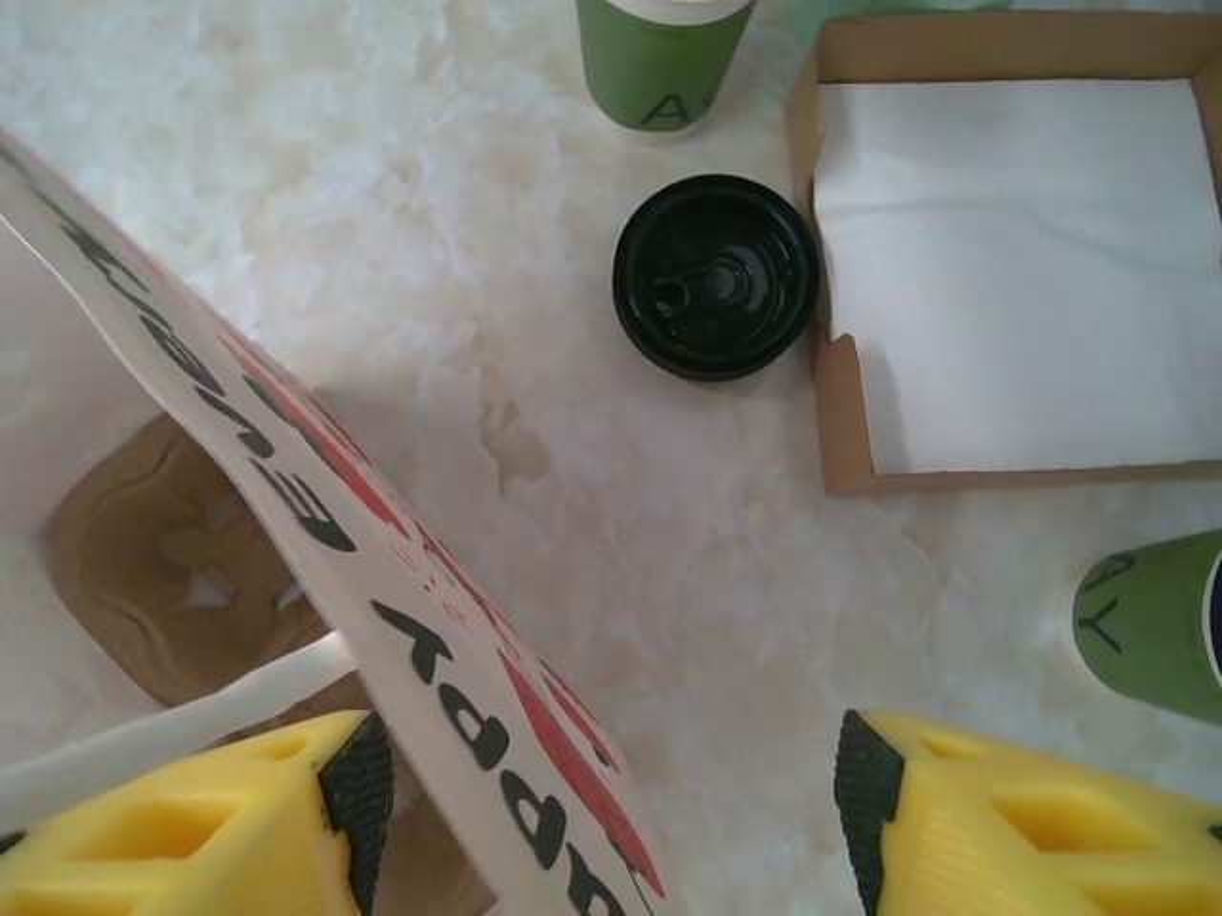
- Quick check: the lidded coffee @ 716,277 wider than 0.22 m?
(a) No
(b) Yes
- a
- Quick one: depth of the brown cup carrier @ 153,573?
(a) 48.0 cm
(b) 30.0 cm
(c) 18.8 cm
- b
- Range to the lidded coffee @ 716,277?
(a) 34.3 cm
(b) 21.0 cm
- a
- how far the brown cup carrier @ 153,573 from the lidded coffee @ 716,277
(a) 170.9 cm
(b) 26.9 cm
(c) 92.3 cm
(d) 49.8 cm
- b
